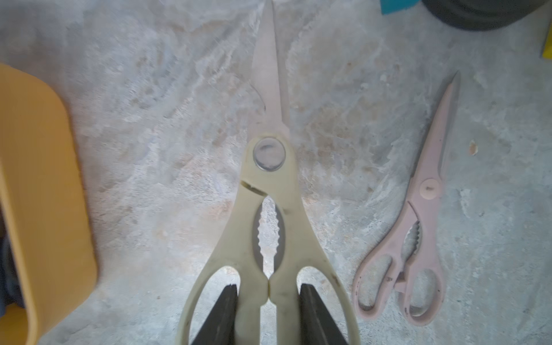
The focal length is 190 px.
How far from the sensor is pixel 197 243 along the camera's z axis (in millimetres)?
200

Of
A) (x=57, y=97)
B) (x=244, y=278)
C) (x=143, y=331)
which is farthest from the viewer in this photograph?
(x=143, y=331)

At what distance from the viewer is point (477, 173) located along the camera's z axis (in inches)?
6.55

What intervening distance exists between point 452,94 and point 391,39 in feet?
0.213

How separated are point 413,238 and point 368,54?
15.7 cm

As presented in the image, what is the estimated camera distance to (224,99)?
181mm

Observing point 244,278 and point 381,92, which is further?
point 381,92

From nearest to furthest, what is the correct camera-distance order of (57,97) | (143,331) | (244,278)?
(244,278)
(57,97)
(143,331)

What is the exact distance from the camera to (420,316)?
0.600 ft

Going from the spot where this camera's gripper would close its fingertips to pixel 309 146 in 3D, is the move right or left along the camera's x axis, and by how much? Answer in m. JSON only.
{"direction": "right", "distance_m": 0.035}

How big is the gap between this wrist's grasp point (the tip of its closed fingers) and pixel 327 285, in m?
0.120

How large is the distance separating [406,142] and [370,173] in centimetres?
3.9

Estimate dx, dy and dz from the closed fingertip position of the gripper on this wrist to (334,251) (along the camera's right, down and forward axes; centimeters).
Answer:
(6.1, 1.5, 9.1)

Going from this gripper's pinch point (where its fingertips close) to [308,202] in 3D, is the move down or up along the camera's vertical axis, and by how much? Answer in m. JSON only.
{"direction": "up", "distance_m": 0.029}

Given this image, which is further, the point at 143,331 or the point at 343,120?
the point at 143,331

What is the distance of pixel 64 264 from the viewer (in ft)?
0.567

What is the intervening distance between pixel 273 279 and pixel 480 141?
0.205m

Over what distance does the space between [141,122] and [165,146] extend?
0.033 metres

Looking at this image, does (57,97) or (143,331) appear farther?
(143,331)

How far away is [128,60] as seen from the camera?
186mm

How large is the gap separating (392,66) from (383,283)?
0.182 m

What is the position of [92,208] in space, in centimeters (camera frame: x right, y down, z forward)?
(-19.1, 2.9, 20.7)

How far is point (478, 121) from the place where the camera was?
0.532ft

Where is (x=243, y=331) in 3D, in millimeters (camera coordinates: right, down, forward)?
(-11, 58, 78)

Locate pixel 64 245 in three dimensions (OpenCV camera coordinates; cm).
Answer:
(-18.6, 5.6, 17.5)

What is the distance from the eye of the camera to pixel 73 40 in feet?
0.622

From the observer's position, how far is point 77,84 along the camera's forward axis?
194 mm
